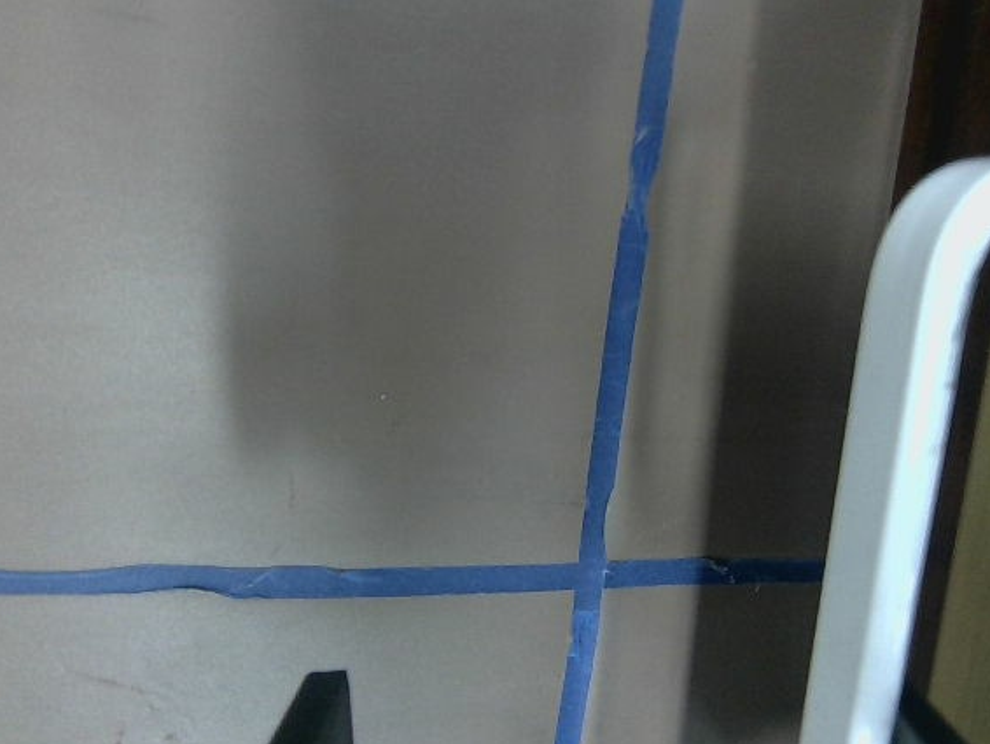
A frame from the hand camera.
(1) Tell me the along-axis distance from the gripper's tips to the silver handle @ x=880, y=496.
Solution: 5 millimeters
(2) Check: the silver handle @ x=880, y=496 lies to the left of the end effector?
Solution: no
